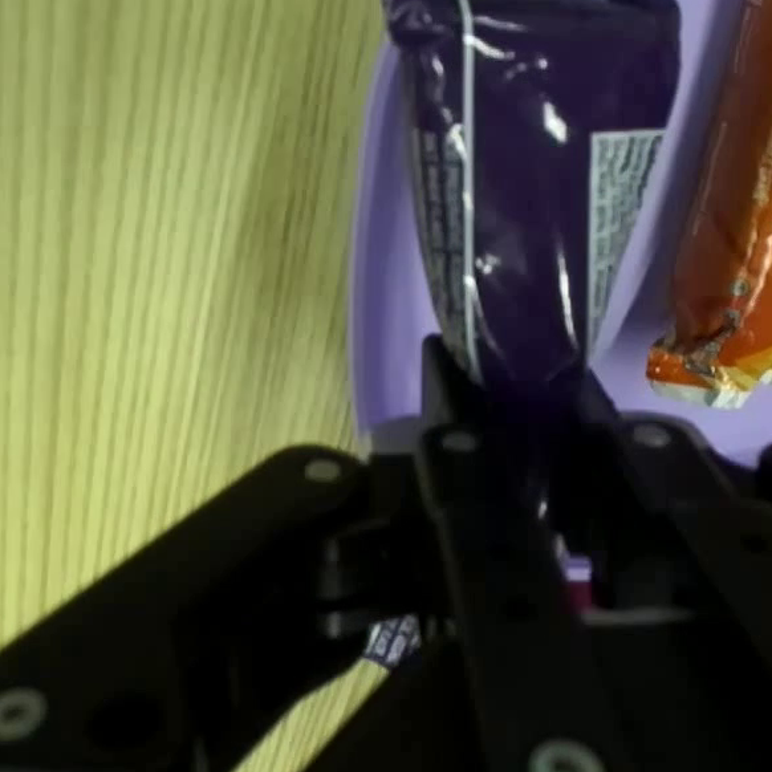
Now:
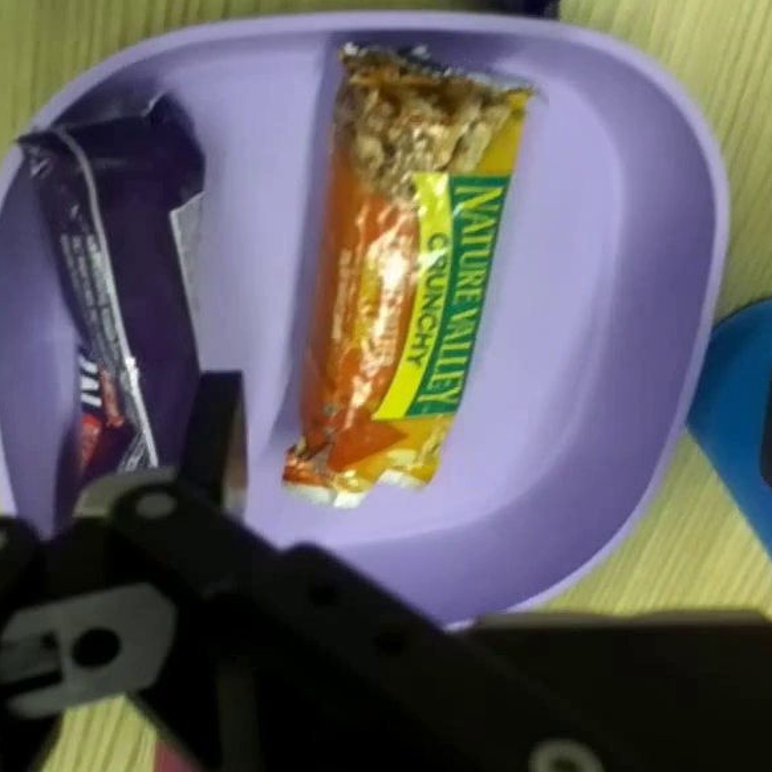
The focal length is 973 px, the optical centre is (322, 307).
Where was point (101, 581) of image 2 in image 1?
on the gripper
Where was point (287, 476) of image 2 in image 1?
[652, 375]
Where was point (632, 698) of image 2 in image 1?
on the gripper
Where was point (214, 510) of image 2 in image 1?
on the gripper
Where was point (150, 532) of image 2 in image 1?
on the gripper
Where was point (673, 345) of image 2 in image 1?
out of view
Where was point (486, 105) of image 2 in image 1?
out of view
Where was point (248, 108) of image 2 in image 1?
out of view
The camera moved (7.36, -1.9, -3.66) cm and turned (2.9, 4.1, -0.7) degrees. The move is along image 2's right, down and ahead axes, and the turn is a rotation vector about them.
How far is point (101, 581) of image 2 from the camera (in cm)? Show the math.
In image 1: it moves with the camera, so can't triangulate
Depth ≈ 11.3 cm
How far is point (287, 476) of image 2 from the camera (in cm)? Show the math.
In image 1: (652, 375)
Lens distortion: small
Without the rotation = (652, 375) rotated by (-2.9, -4.1, 0.7) degrees = (576, 426)
Disparity in x = 576 − 287 = 289 px
Pixels from centre = 576 − 322 = 254 px
Depth = (focal length × move right − pixels from centre × move ahead) ÷ disparity = (973 × 7.36 − 254 × (-3.66)) ÷ 289 = (7161.28 − (-929.64)) ÷ 289 = 8090.92 ÷ 289 = 28.0 cm
